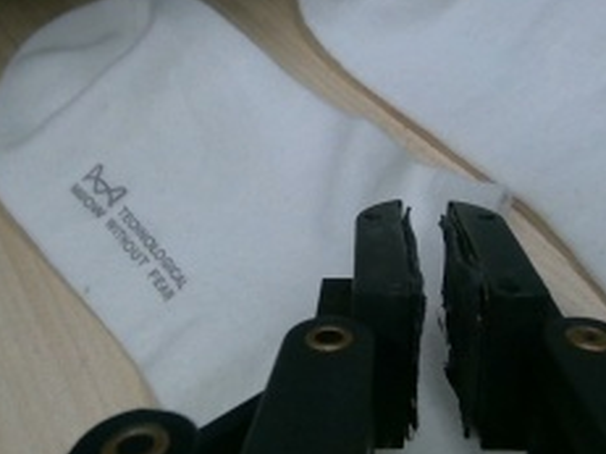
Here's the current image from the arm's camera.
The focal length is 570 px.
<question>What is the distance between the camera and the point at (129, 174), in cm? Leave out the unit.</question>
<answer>16.3</answer>
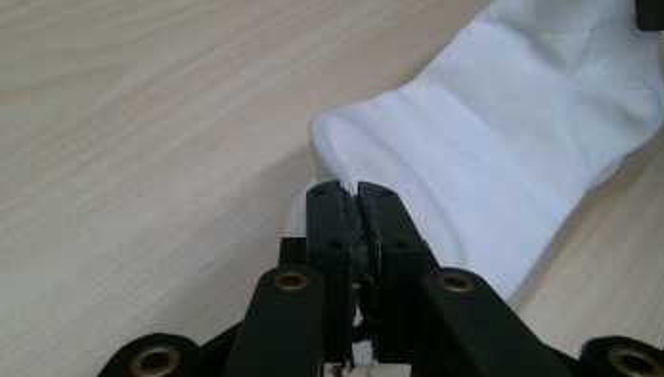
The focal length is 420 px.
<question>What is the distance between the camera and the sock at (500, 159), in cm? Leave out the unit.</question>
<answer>17.1</answer>
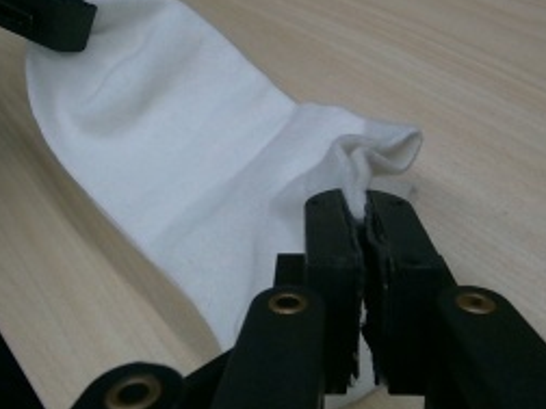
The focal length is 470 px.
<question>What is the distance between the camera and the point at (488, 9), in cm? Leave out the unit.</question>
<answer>22.1</answer>
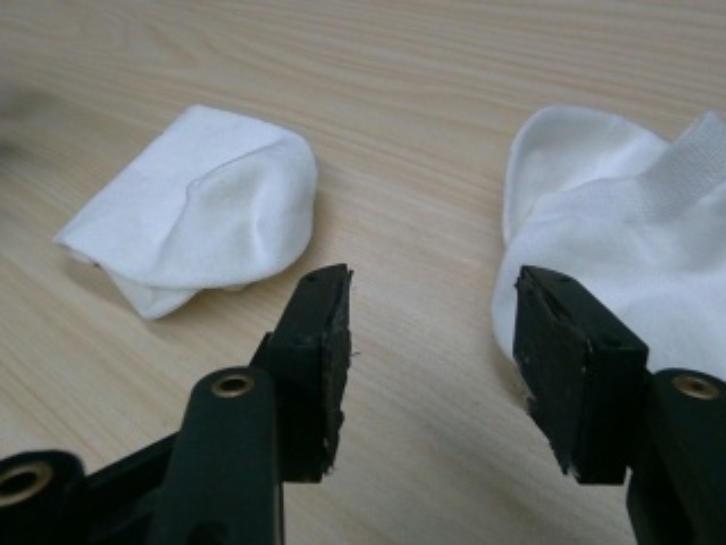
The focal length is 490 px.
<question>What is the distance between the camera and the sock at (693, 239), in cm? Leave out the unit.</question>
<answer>13.5</answer>
